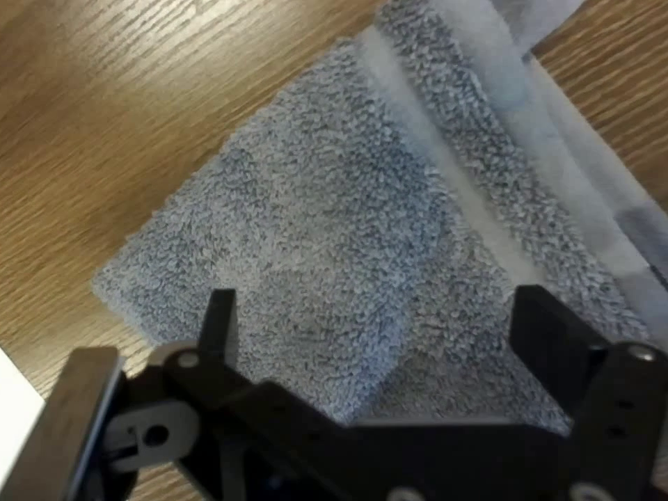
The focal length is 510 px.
depth of the layered hem located at (583, 188) ... 7 inches
more remote of the grey towel located at (333, 209) and point (172, 438) ... the grey towel located at (333, 209)
depth at point (184, 186) ... 8 inches
